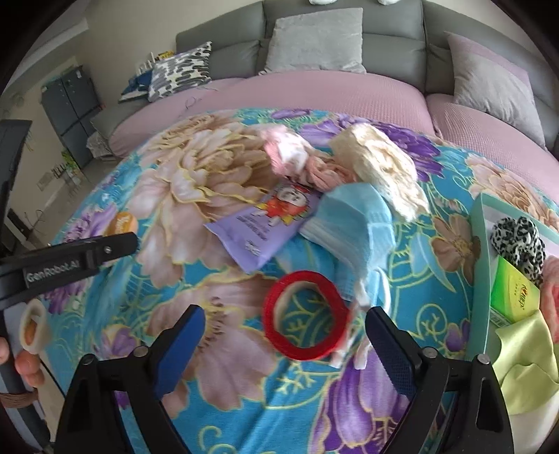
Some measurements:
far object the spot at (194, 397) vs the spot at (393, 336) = The spot at (194, 397)
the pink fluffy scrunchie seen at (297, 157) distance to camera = 0.169 m
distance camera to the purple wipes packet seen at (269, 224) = 0.162 m
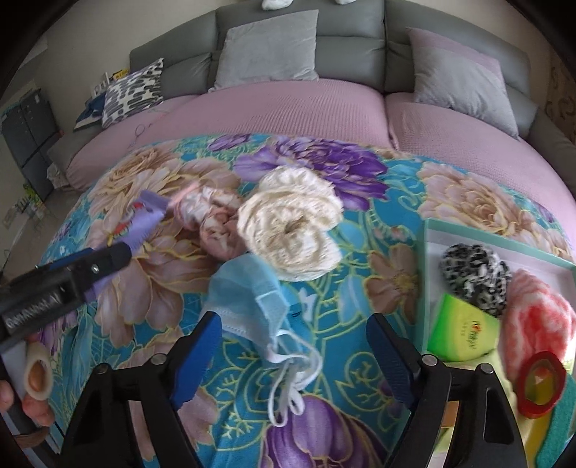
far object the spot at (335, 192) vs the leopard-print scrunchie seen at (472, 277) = The spot at (335, 192)
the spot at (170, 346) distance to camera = 0.156 m
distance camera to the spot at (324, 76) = 0.615 m
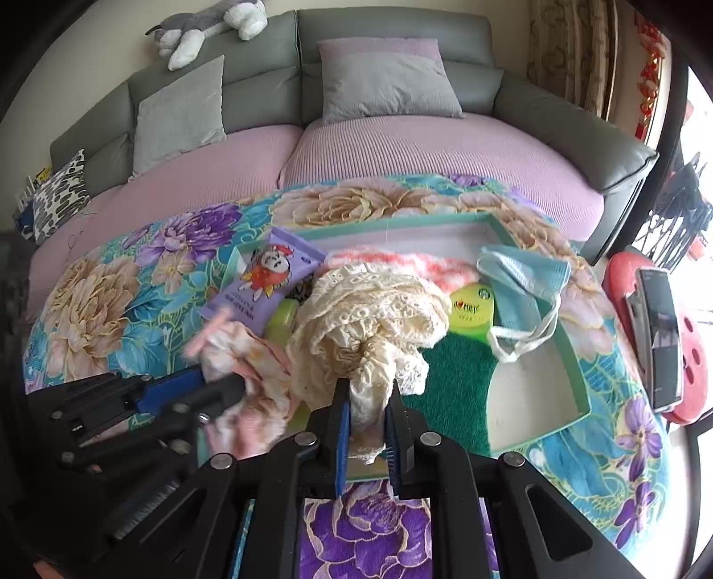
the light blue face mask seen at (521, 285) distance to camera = 0.199 m
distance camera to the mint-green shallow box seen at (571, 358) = 0.172 m
